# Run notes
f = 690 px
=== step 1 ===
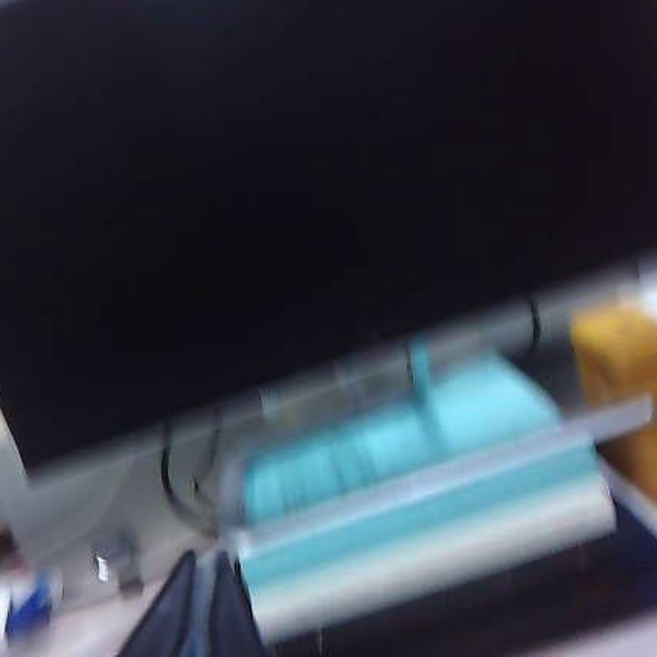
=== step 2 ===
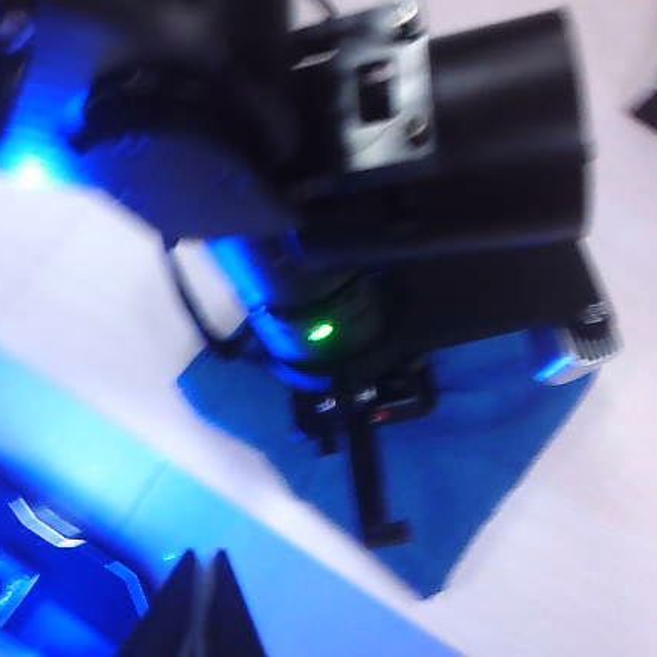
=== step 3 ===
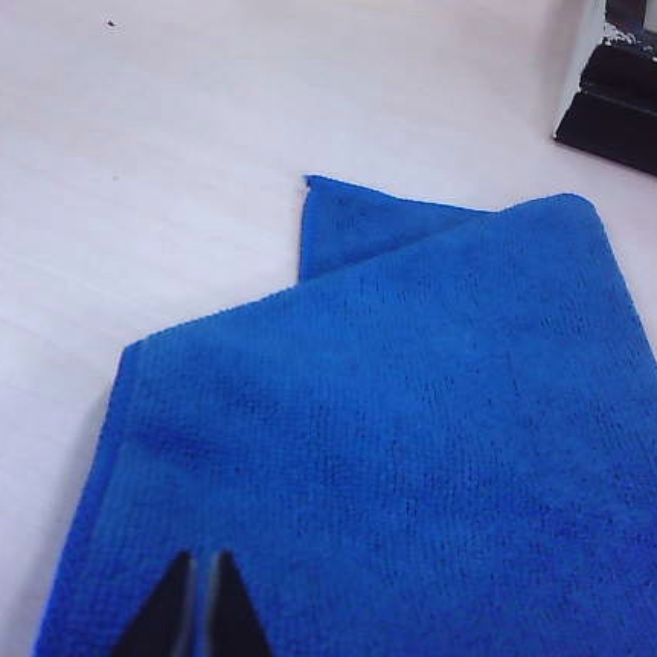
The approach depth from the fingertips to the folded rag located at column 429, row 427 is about 8.3 cm.
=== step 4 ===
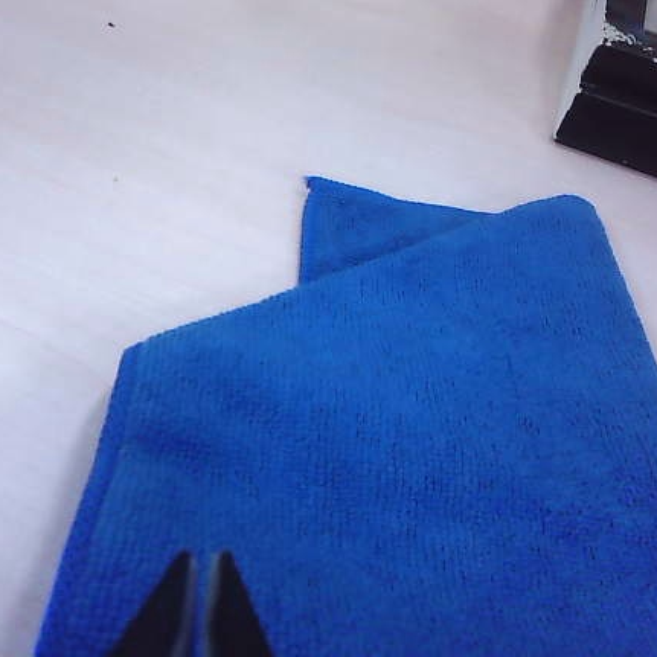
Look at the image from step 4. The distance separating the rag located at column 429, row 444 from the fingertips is 10.7 cm.
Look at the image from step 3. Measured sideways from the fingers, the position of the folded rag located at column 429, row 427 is 5.2 cm to the right.
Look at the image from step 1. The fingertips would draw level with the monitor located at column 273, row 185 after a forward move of 38.0 cm.
